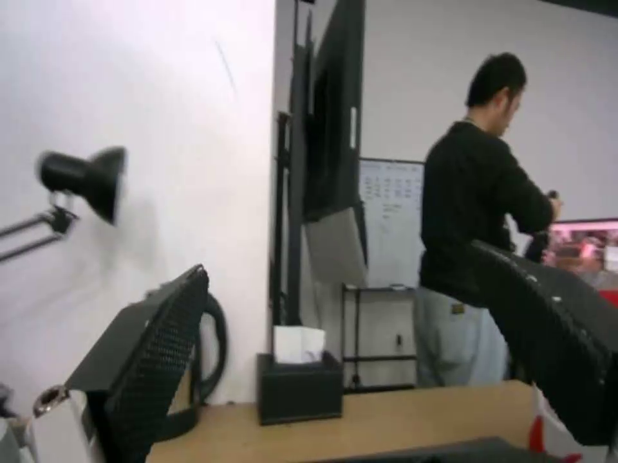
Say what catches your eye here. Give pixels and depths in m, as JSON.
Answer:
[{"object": "takeout bag", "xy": [548, 444], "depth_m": 0.561}, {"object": "table", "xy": [386, 418], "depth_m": 0.756}, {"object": "tissue box", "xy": [299, 385], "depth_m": 0.738}]

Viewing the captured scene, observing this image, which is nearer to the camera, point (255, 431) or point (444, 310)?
point (255, 431)

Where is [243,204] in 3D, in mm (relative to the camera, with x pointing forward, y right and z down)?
(823, -172, -64)

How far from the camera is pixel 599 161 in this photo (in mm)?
3390

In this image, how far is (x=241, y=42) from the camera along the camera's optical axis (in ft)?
2.690

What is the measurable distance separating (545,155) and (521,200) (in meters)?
2.766

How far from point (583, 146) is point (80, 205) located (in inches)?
175.06

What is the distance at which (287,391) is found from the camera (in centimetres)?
73.0

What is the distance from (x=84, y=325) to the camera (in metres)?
0.743

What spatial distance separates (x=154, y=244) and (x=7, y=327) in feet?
1.127

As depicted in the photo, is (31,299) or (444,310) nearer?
(31,299)

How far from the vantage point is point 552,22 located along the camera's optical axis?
10.804ft

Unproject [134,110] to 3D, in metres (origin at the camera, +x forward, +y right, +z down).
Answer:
(0.764, -0.431, -0.235)

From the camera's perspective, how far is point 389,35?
308.7cm

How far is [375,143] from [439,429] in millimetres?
2602

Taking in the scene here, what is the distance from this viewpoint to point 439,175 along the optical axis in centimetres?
134.8

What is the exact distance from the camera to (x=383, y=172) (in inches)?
118.51

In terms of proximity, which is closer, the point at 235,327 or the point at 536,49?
the point at 235,327
